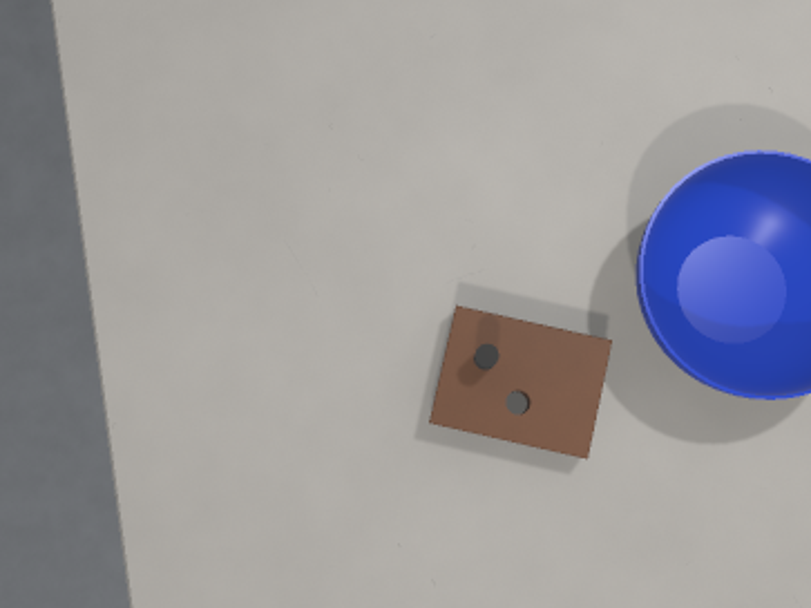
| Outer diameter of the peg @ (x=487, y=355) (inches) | 0.3 |
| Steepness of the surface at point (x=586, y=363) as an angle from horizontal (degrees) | 0 |
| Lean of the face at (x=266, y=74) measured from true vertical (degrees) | 90 |
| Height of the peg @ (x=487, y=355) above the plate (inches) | 0.5 |
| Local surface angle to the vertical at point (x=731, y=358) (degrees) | 56 |
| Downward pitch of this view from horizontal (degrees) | 79 |
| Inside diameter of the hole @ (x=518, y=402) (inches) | 0.4 |
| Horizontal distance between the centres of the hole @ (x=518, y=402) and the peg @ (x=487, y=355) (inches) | 0.8 |
